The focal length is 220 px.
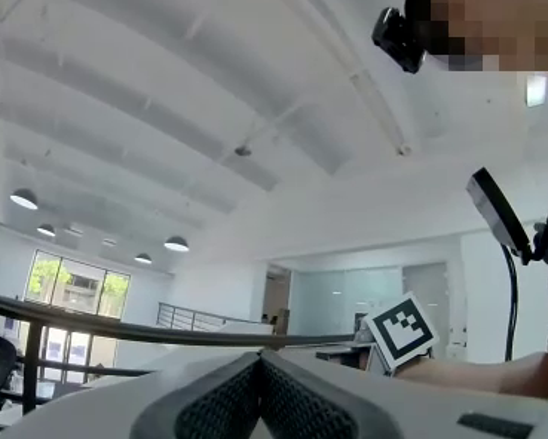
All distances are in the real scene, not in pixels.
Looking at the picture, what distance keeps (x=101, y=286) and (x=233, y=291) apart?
4.46 metres

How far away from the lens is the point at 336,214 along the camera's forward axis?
3.49m

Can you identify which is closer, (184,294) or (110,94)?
(110,94)

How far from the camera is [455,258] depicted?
11.602ft

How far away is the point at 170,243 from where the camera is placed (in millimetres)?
4323

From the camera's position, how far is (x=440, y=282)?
3.79 meters

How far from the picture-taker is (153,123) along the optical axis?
3154mm

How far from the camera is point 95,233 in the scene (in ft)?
17.77

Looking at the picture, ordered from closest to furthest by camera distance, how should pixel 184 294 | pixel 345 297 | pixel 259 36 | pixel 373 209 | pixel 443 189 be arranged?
pixel 259 36
pixel 443 189
pixel 373 209
pixel 345 297
pixel 184 294

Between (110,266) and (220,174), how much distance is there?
4735mm

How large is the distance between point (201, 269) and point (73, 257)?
13.273 ft

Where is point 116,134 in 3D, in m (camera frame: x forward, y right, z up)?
(3.496, -2.835, 1.625)

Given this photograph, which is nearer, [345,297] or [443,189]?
[443,189]

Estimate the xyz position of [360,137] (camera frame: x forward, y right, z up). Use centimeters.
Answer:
(314.8, 125.8, 121.7)

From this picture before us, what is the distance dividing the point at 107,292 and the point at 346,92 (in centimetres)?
771.5

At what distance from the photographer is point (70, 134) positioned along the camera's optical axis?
332.7cm

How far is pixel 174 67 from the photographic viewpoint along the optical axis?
245.8 cm

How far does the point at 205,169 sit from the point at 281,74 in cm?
220.7

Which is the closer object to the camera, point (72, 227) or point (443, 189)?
point (443, 189)

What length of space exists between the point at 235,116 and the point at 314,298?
14.574 ft

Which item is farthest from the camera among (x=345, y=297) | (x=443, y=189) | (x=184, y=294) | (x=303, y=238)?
(x=184, y=294)

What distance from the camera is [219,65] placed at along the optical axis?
2353 millimetres

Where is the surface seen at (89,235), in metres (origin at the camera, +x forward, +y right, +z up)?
(5.299, -5.252, -0.346)
